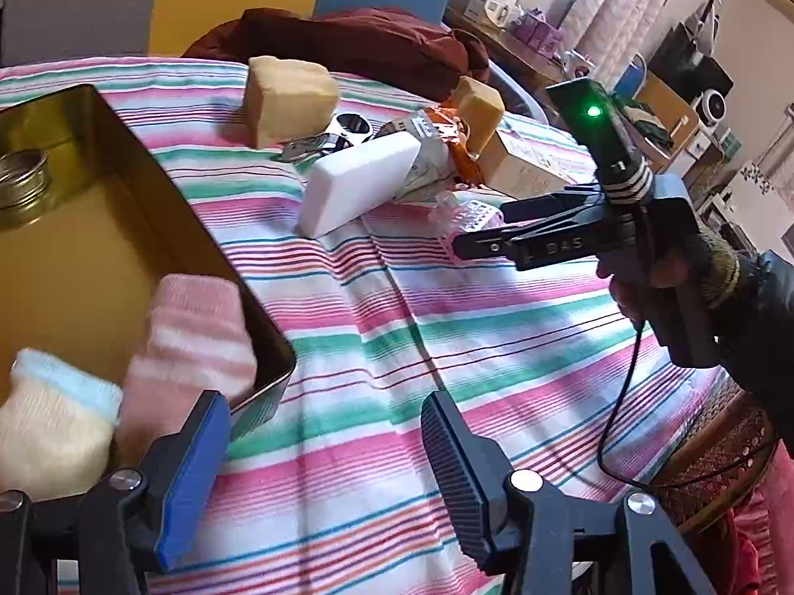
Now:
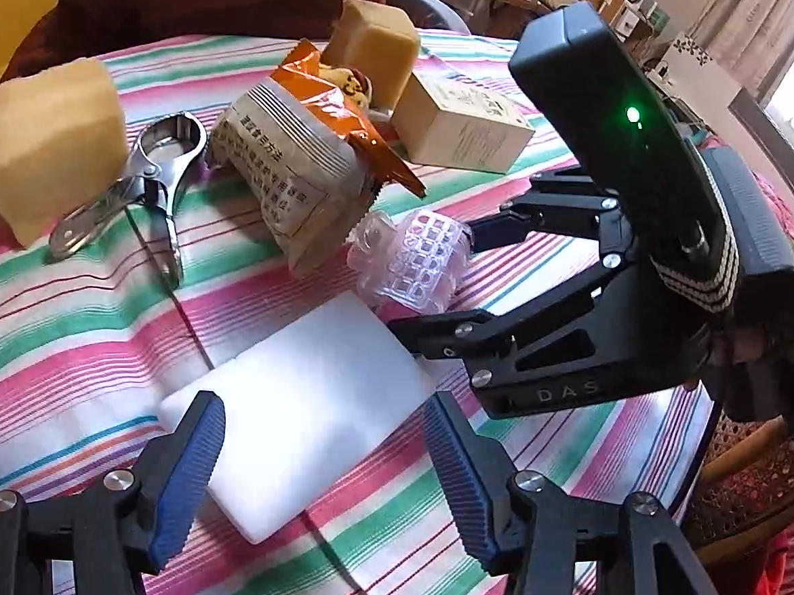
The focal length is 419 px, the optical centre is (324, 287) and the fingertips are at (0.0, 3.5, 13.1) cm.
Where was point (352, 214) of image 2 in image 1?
[439, 185]
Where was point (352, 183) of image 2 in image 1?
[443, 170]
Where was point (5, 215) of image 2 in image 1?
[259, 124]
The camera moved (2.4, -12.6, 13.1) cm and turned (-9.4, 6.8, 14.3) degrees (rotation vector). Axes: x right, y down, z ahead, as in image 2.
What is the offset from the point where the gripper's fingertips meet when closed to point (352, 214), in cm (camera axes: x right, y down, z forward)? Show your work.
Same point in image 1: (439, 185)
Lens distortion: too large to triangulate
Depth ≈ 19.1 cm
Right of the camera = (x - centre x) * depth / focal length = (352 - 324) * 19.1 / 419 = 1.3 cm
Down from the camera = (y - centre y) * depth / focal length = (214 - 287) * 19.1 / 419 = -3.3 cm
From the fingertips = (right, down, depth) - fingertips = (1.3, -3.3, 19.1) - (0.0, 3.5, 13.1) = (1.3, -6.8, 6.0) cm
Would closing now pinch that exact spot? no
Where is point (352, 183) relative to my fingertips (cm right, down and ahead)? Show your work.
Same point in image 1: (443, 170)
Lens distortion: too large to triangulate
Depth ≈ 18.3 cm
Right of the camera = (x - centre x) * depth / focal length = (352 - 324) * 18.3 / 419 = 1.2 cm
Down from the camera = (y - centre y) * depth / focal length = (183 - 287) * 18.3 / 419 = -4.5 cm
From the fingertips = (right, down, depth) - fingertips = (1.2, -4.5, 18.3) - (0.0, 3.5, 13.1) = (1.2, -8.0, 5.2) cm
Would closing now pinch that exact spot? no
